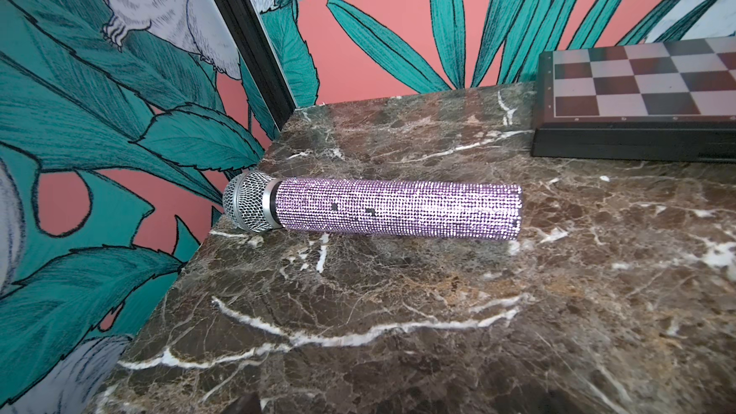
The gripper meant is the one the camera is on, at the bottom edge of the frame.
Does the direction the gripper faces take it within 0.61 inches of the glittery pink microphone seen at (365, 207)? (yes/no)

No.

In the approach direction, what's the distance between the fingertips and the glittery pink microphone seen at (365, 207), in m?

0.135 meters.

